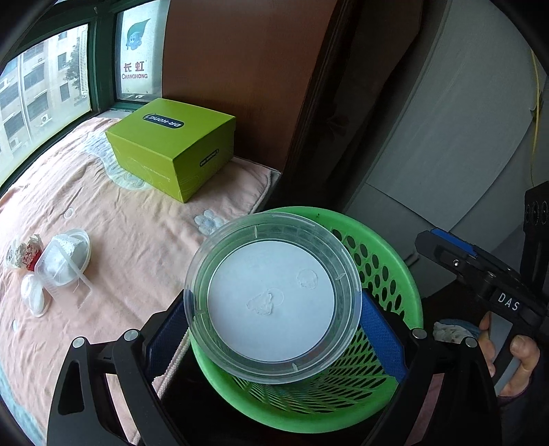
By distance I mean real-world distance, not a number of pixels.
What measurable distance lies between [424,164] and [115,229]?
0.701 m

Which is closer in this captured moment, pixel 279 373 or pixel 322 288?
pixel 279 373

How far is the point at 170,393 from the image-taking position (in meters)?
0.158

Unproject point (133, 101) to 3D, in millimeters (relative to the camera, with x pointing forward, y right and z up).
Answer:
(509, -495, 466)

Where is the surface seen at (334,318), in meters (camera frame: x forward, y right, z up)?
(0.115, 0.036, -0.050)

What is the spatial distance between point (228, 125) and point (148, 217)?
18.7 centimetres

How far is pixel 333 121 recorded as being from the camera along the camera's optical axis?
559 mm

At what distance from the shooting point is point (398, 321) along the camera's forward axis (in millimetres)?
77

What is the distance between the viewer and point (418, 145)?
42.5 centimetres

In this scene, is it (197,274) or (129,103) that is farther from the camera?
(129,103)

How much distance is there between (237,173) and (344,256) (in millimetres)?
277

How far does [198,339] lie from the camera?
103mm

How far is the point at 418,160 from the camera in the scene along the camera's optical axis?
1.483 ft

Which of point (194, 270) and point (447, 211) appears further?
point (447, 211)

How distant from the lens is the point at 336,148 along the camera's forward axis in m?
0.628

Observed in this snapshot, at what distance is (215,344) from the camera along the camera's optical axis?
104mm

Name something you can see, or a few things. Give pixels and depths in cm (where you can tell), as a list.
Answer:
- window sign (136, 45)
- green box (173, 146): 24.2 cm

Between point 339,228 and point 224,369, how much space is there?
245mm
